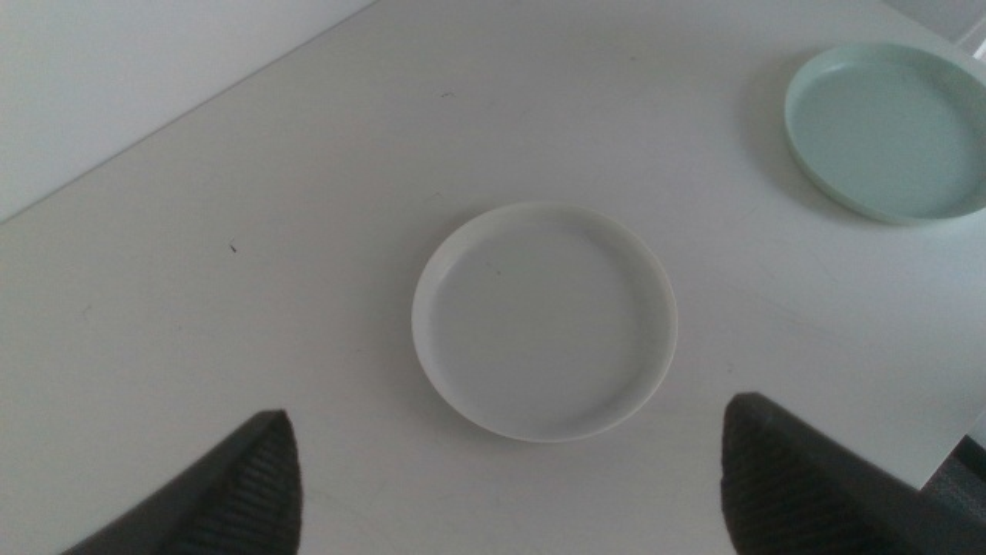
- How far does the white bowl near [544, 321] sit to either side of the jaws?
a) 0.035 m to the left
b) 0.035 m to the right
- b) 0.035 m to the right
- How far is the white bowl beyond where the jaws currently end, along the gripper axis?
a) 0.241 m
b) 0.371 m
c) 0.156 m
- b) 0.371 m
